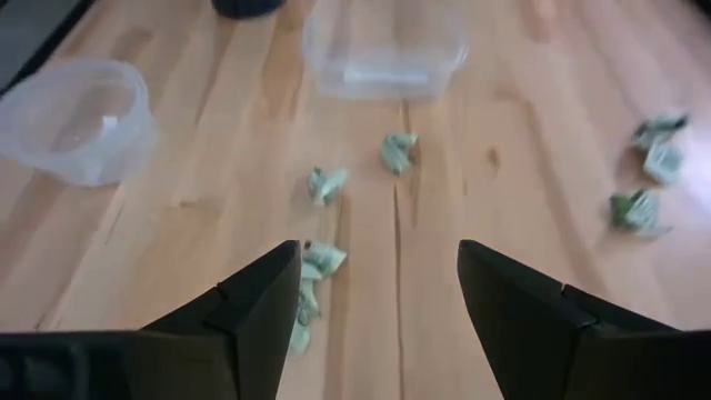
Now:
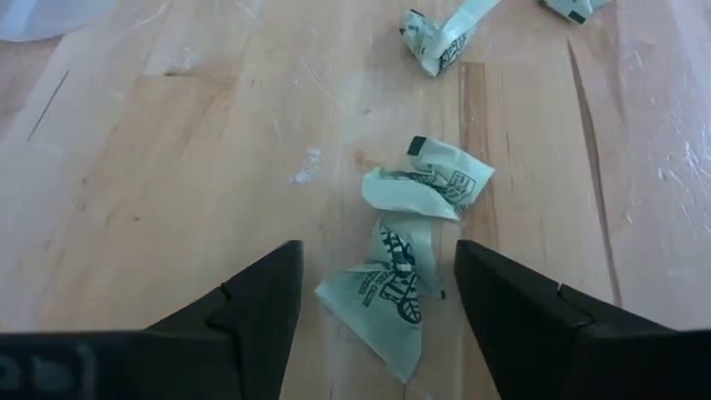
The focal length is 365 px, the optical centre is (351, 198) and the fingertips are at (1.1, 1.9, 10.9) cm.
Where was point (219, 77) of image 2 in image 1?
[211, 207]
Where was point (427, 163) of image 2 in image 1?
[313, 253]
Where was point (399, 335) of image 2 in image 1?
[298, 332]
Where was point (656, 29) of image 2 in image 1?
[438, 176]
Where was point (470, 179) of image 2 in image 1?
[333, 259]
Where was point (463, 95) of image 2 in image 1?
[339, 213]
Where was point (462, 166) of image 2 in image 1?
[330, 253]
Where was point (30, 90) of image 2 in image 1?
[103, 216]
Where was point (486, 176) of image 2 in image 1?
[341, 257]
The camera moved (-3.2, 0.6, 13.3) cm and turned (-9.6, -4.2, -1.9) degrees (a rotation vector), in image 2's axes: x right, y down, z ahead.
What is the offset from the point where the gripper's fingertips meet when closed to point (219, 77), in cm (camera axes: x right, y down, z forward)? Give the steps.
In image 1: (211, 207)
Lens distortion: small
Without the rotation = (211, 207) rotated by (9.6, 4.2, 1.9) degrees = (240, 142)
Disparity in y = 142 - 77 = 65 px
Pixels from centre = 142 - 198 = -56 px
Depth = (focal length * move down - pixels from centre * move ahead) / disparity = (365 * 0.6 - (-56) * 13.3) / 65 = (219 - (-744.8)) / 65 = 963.8 / 65 = 14.8 cm
Right of the camera = (x - centre x) * depth / focal length = (219 - 351) * 14.8 / 365 = -5.4 cm
Down from the camera = (y - centre y) * depth / focal length = (77 - 198) * 14.8 / 365 = -4.9 cm
Offset = (right, down, depth) - fingertips = (-5.4, -4.9, 14.8) - (1.1, 1.9, 10.9) = (-6.5, -6.8, 3.9) cm
Between the fingers? no
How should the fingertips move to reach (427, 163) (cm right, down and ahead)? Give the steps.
In image 1: (313, 253)
Lens distortion: small
Without the rotation = (313, 253) rotated by (9.6, 4.2, 1.9) degrees = (339, 190)
Disparity in x = 339 - 427 = -88 px
Pixels from centre = 339 - 351 = -12 px
Depth = (focal length * move right - pixels from centre * move ahead) / disparity = (365 * (-3.2) - (-12) * 13.3) / (-88) = (-1168 - (-159.6)) / (-88) = -1008.4 / (-88) = 11.5 cm
Right of the camera = (x - centre x) * depth / focal length = (427 - 351) * 11.5 / 365 = 2.4 cm
Down from the camera = (y - centre y) * depth / focal length = (163 - 198) * 11.5 / 365 = -1.1 cm
Offset = (right, down, depth) - fingertips = (2.4, -1.1, 11.5) - (1.1, 1.9, 10.9) = (1.3, -3.0, 0.6) cm
Between the fingers? no
